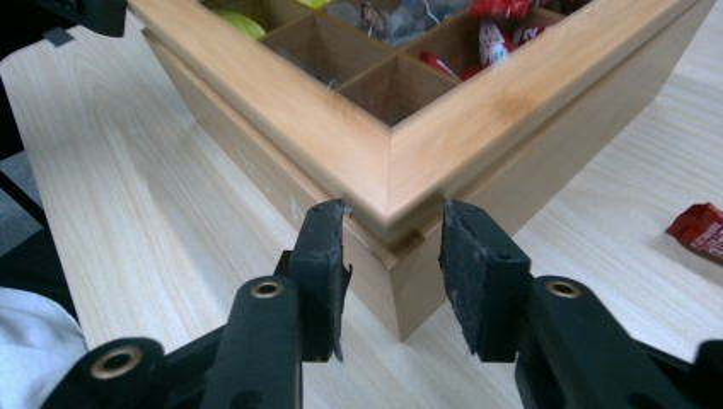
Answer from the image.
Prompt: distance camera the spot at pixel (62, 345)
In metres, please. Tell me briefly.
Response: Relative to the camera, the spot at pixel (62, 345) sits at a depth of 0.216 m.

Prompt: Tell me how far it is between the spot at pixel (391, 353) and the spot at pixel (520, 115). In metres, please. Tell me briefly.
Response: From the spot at pixel (391, 353) to the spot at pixel (520, 115) it is 0.115 m.

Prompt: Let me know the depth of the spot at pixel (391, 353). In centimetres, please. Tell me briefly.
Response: The spot at pixel (391, 353) appears at a camera distance of 16.5 cm.

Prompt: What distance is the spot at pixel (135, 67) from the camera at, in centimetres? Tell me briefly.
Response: The range from the camera to the spot at pixel (135, 67) is 35.1 cm.

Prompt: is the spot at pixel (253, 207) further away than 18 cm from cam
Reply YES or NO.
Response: YES

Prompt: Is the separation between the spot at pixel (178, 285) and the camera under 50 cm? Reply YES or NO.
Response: YES

